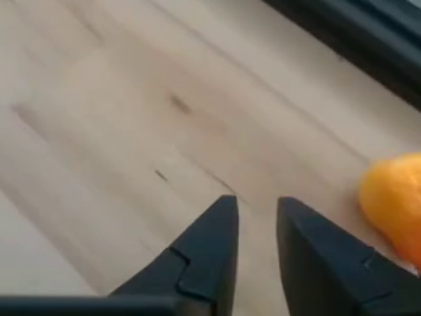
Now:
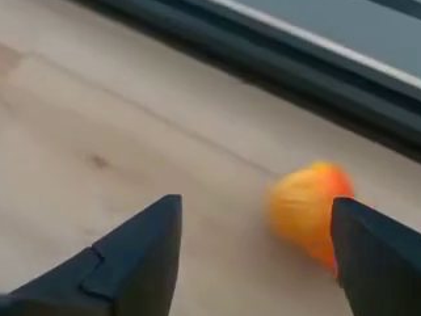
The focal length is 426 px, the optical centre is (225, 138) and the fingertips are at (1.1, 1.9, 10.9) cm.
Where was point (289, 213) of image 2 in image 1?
[392, 197]
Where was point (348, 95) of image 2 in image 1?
out of view
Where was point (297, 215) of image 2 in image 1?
[401, 201]
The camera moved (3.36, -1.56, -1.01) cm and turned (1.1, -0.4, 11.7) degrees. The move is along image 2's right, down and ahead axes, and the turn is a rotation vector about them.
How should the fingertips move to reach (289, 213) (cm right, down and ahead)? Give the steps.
Same point in image 1: (392, 197)
Lens distortion: small
With the camera's turn undone = (392, 197) rotated by (-1.1, 0.4, -11.7) degrees = (405, 170)
Shift in x = 405 - 289 = 116 px
Pixels from centre = 405 - 225 = 180 px
Depth = (focal length * move right - pixels from centre * move ahead) / shift = (426 * 3.36 - 180 * (-1.01)) / 116 = (1431.36 - (-181.8)) / 116 = 1613.16 / 116 = 13.9 cm
Right of the camera = (x - centre x) * depth / focal length = (289 - 225) * 13.9 / 426 = 2.1 cm
Down from the camera = (y - centre y) * depth / focal length = (213 - 138) * 13.9 / 426 = 2.4 cm
Offset = (right, down, depth) - fingertips = (2.1, 2.4, 13.9) - (1.1, 1.9, 10.9) = (1.0, 0.5, 3.0) cm
Would closing now pinch that exact spot? no
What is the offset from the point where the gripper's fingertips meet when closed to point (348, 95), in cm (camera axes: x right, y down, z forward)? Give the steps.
Same point in image 1: out of view, so can't triangulate
Depth ~ 16.7 cm
Right of the camera = (x - centre x) * depth / focal length = (348 - 225) * 16.7 / 426 = 4.8 cm
Down from the camera = (y - centre y) * depth / focal length = (95 - 138) * 16.7 / 426 = -1.7 cm
Offset = (right, down, depth) - fingertips = (4.8, -1.7, 16.7) - (1.1, 1.9, 10.9) = (3.7, -3.6, 5.8) cm
Would closing now pinch that exact spot? no
